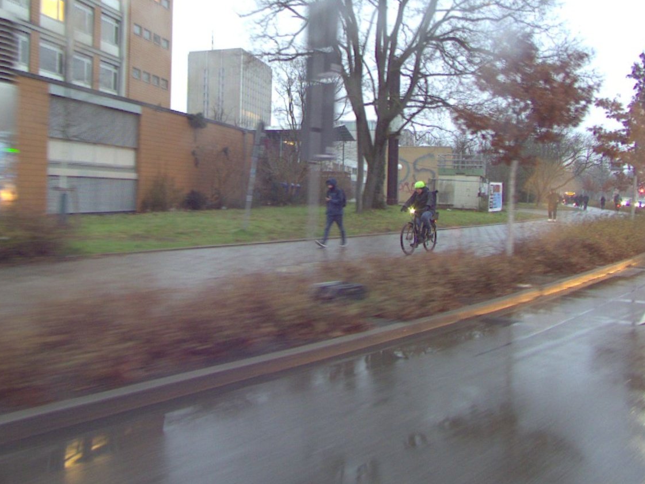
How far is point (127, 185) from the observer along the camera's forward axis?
24.2m

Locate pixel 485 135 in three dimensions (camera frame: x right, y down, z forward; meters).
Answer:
(3.08, -2.01, 11.57)

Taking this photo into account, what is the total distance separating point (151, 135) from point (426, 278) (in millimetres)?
20228

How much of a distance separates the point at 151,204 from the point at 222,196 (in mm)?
5264

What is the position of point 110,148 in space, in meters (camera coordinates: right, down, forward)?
(-9.00, -3.81, 23.09)

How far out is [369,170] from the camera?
24.9 m

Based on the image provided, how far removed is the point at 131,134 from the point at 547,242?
18.1 metres

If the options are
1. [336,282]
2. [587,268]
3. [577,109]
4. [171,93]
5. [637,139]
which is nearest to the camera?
[336,282]

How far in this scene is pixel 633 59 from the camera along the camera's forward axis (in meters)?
20.4

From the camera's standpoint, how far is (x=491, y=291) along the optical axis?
375 inches

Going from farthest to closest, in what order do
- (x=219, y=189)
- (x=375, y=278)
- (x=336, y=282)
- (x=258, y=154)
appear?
(x=219, y=189) → (x=258, y=154) → (x=375, y=278) → (x=336, y=282)

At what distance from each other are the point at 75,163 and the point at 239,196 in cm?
1085

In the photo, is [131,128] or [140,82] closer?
[131,128]

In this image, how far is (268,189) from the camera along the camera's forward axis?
116ft

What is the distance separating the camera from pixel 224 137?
3282cm

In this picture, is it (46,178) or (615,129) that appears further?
(615,129)

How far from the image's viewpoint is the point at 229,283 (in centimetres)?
678

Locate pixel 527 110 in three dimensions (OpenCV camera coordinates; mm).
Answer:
(3739, -2376, 11280)

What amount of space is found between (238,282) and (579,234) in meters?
11.1

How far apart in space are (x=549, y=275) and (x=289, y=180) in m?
25.7

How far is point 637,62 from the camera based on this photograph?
2063cm

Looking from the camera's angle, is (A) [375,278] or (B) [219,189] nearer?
(A) [375,278]

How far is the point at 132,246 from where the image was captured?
11505 millimetres
